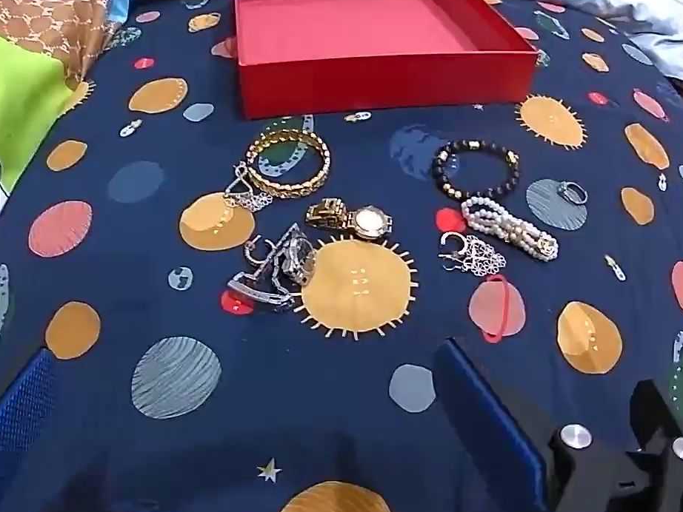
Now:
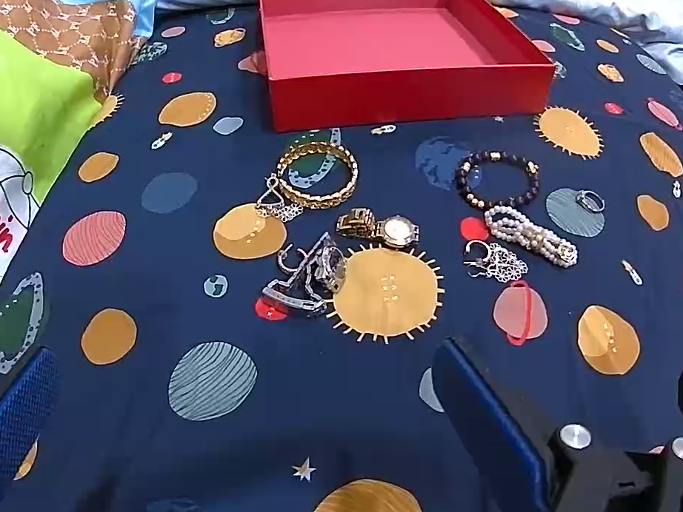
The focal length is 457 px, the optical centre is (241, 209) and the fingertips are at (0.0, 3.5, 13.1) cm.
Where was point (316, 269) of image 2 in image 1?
[284, 261]
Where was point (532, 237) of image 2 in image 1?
[510, 229]
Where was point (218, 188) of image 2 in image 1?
[186, 177]
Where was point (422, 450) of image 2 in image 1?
[392, 451]
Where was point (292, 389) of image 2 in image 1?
[258, 387]
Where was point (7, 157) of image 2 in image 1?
out of view
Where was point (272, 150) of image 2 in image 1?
[242, 138]
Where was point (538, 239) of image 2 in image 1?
[517, 232]
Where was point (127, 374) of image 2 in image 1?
[91, 369]
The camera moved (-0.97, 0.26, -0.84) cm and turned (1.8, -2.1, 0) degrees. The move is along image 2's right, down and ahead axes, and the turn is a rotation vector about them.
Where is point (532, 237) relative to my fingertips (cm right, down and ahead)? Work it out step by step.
Same point in image 1: (510, 229)
Lens distortion: too large to triangulate
Depth by eye ≈ 24.1 cm
Right of the camera ≈ 18.0 cm
Down from the camera ≈ 1.7 cm
From the fingertips = (right, down, depth) − fingertips = (18.0, 1.7, 24.1) − (0.0, 3.5, 13.1) = (18.0, -1.8, 11.0) cm
Would closing now pinch that exact spot? no
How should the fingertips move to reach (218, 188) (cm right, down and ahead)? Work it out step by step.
Same point in image 1: (186, 177)
Lens distortion: small
Corrected for the turn = (186, 177) rotated by (-1.8, 2.1, 0) degrees = (203, 191)
Disparity in x = 203 − 218 = -15 px
Pixels from centre = 203 − 241 = -38 px
Depth = (focal length × move right − pixels from centre × move ahead) / disparity = (457 × (-0.97) − (-38) × (-0.84)) / (-15) = (-443.29 − 31.92) / (-15) = -475.21 / (-15) = 31.7 cm
Right of the camera = (x − centre x) × depth / focal length = (218 − 241) × 31.7 / 457 = -1.6 cm
Down from the camera = (y − centre y) × depth / focal length = (188 − 209) × 31.7 / 457 = -1.5 cm
From the fingertips = (right, down, depth) − fingertips = (-1.6, -1.5, 31.7) − (0.0, 3.5, 13.1) = (-1.6, -5.0, 18.6) cm
Would closing now pinch that exact spot? no
